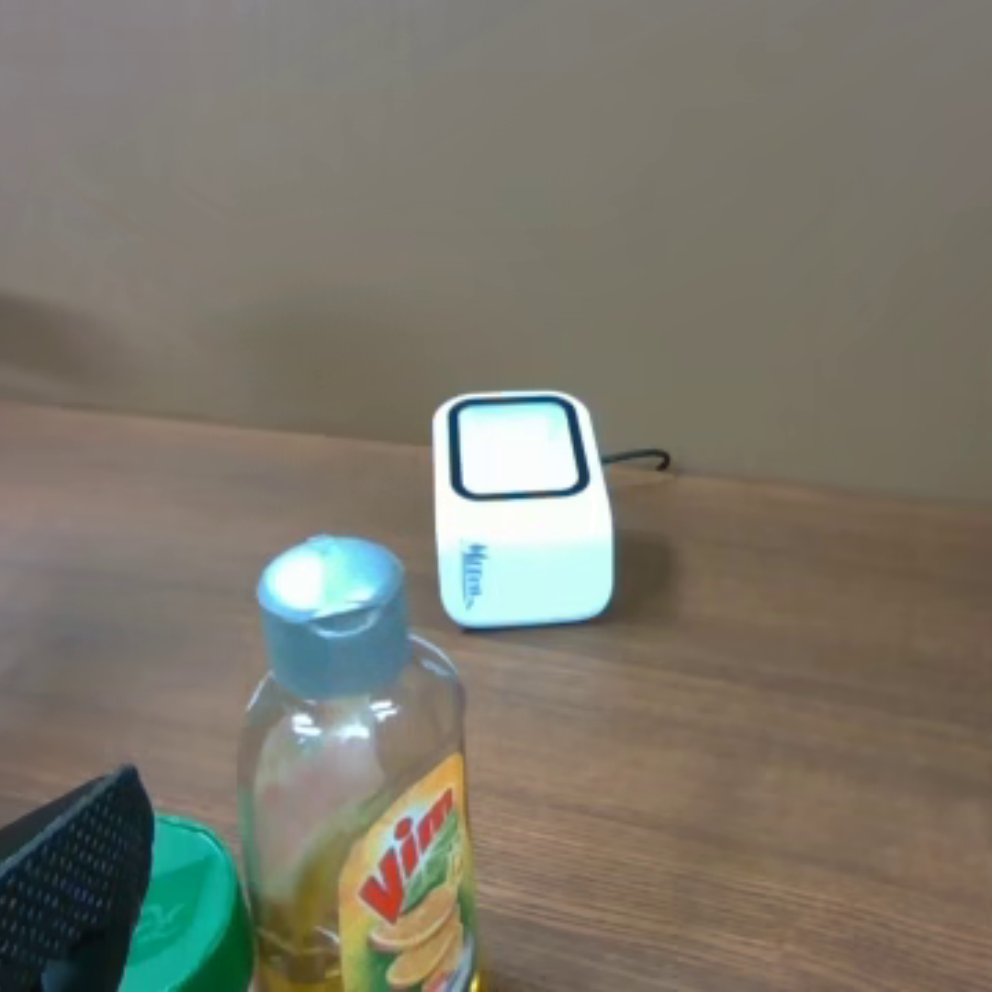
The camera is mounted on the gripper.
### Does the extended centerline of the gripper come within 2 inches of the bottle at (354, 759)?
No

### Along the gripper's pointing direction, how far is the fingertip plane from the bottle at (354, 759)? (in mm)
Roughly 84 millimeters.

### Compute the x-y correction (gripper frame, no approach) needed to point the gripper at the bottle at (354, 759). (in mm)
To center the bottle at (354, 759) on the tool axis, the gripper moves 51 millimeters left and 65 millimeters down.

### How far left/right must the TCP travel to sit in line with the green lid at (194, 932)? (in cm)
Roughly 8.9 centimeters left for the green lid at (194, 932).

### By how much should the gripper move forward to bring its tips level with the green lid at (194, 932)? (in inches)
About 2.8 inches along the axis.

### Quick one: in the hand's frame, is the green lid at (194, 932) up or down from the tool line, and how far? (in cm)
The up/down move of the end effector in its own frame that lines it up with the green lid at (194, 932) is 10.6 centimeters down.

